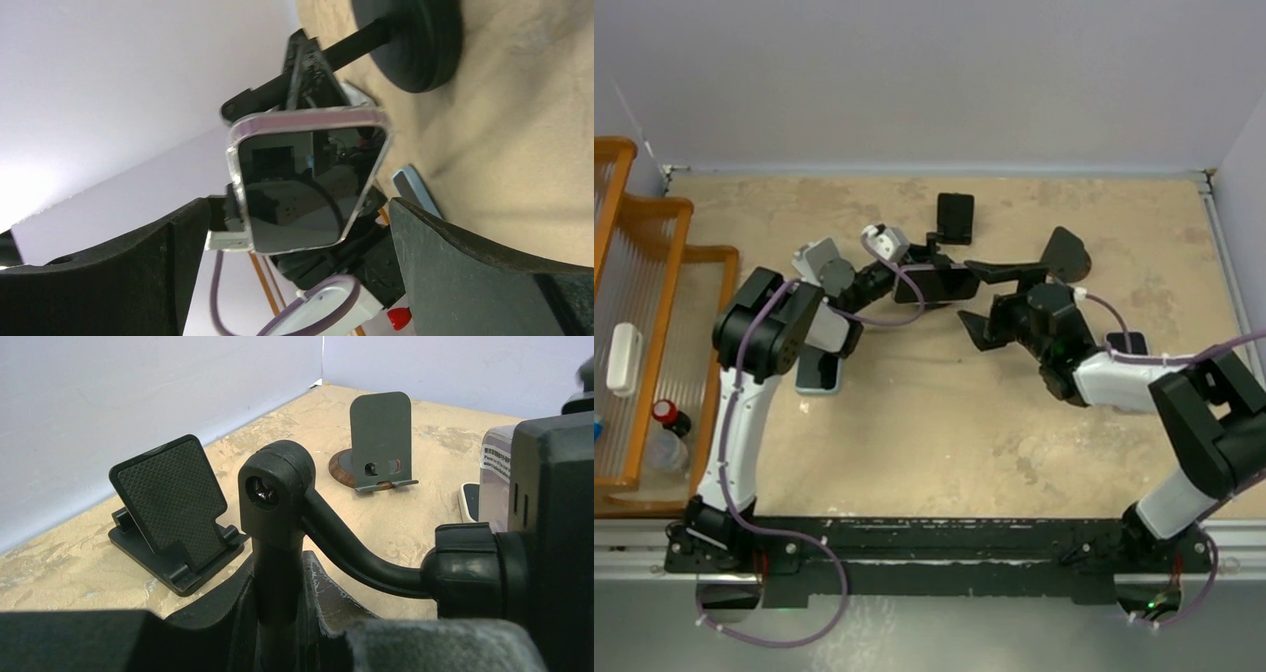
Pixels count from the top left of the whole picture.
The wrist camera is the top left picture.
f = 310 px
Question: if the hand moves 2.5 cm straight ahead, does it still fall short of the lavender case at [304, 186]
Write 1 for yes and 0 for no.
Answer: 0

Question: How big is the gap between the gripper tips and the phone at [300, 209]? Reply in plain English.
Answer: Distance is 3 cm.

